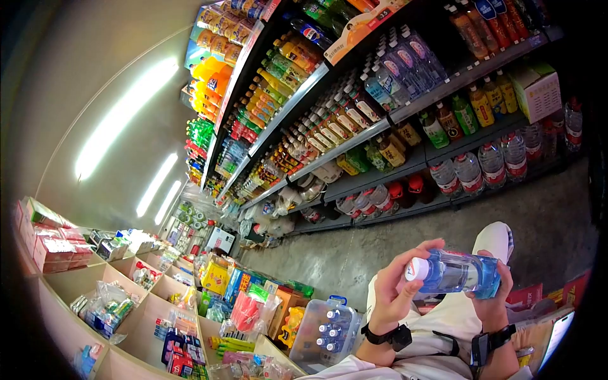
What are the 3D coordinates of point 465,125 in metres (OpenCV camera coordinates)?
(0.748, -0.272, 0.669)

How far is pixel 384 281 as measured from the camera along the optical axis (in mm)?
219

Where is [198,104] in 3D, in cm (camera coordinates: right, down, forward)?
(-73.4, -52.3, 109.0)

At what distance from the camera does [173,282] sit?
4.960ft

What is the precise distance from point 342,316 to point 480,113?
3.727ft

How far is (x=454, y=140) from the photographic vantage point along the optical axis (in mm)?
767

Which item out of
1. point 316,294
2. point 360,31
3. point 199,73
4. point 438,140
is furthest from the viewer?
point 316,294

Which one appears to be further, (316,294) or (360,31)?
(316,294)

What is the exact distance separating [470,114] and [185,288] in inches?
108.92

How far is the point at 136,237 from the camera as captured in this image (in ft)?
4.739

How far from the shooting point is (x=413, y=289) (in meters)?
0.188

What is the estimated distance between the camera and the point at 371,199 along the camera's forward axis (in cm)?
142.0

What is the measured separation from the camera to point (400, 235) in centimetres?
140.6

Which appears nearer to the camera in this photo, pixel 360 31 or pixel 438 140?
pixel 360 31

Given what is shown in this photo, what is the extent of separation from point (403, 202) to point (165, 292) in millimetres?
2400

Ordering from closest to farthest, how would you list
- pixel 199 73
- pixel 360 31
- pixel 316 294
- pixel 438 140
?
pixel 360 31 → pixel 438 140 → pixel 199 73 → pixel 316 294

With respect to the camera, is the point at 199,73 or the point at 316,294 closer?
the point at 199,73

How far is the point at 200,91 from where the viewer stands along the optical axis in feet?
3.201

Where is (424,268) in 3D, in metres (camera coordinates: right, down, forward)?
(0.141, 0.103, 0.187)

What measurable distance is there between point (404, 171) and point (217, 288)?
1956 millimetres

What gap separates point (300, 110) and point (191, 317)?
1.607 meters

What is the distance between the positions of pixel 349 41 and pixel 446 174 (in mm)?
908

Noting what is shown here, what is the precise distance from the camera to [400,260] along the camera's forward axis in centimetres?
21.4
